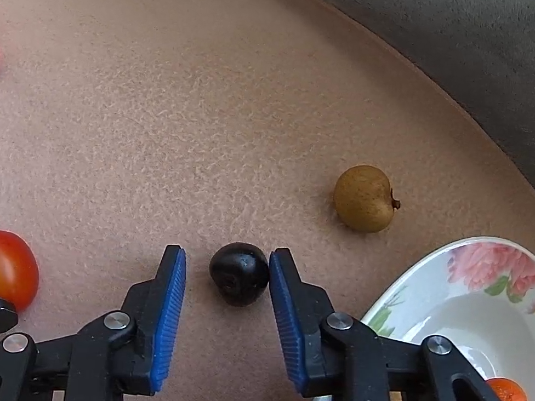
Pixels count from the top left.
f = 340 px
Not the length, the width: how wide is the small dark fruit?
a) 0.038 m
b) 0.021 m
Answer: b)
